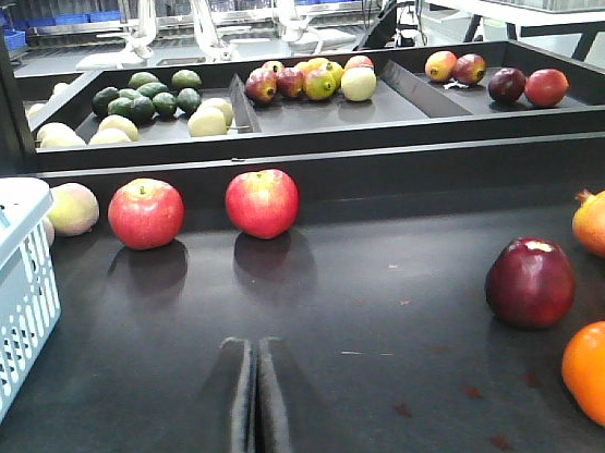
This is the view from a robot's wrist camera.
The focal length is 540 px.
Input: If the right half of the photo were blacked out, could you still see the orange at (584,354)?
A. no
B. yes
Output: A
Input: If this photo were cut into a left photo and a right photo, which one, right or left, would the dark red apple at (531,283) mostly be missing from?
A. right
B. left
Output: B
